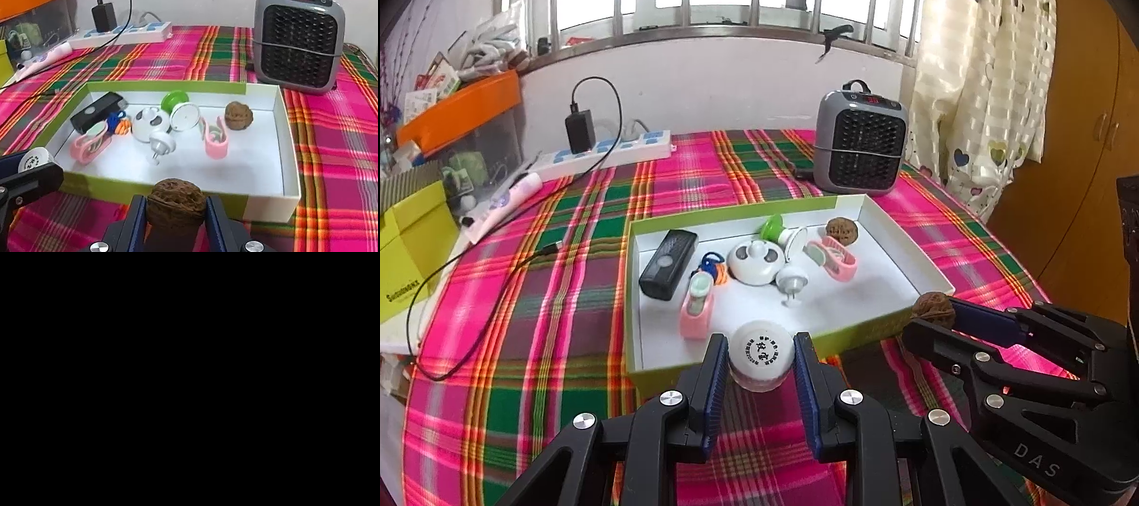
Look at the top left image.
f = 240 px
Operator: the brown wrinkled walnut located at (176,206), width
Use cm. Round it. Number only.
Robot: 3
